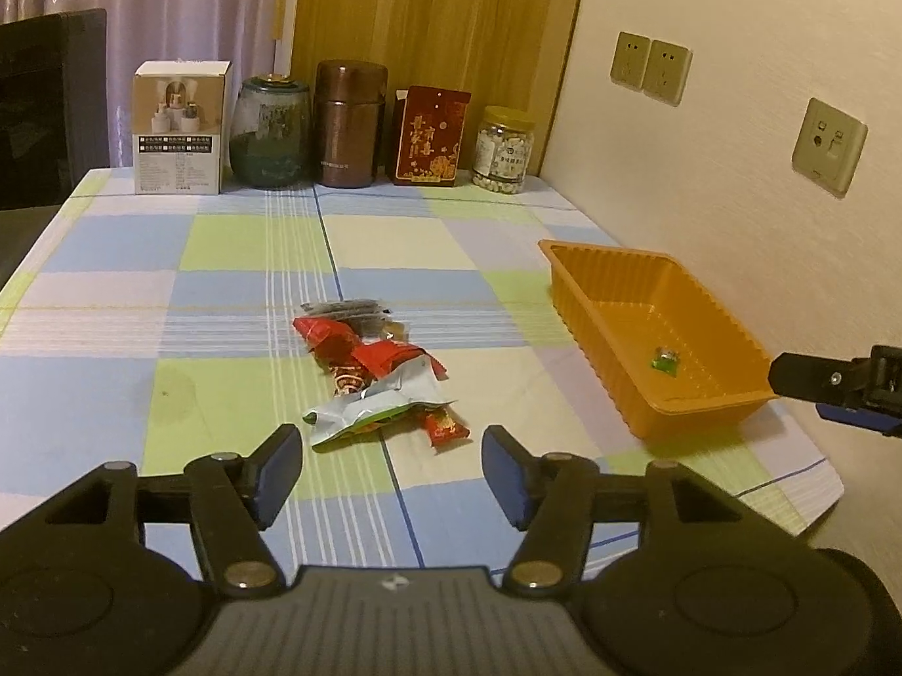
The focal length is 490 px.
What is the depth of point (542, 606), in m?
0.053
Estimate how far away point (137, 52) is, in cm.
126.0
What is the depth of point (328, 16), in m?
0.674
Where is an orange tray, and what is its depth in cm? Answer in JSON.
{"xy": [627, 304], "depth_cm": 57.1}
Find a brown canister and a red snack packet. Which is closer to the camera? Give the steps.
Brown canister: pixel (349, 88), depth ≈ 67.1 cm
Red snack packet: pixel (332, 339), depth ≈ 40.3 cm
Comparison: 40.3 < 67.1
Closer: red snack packet
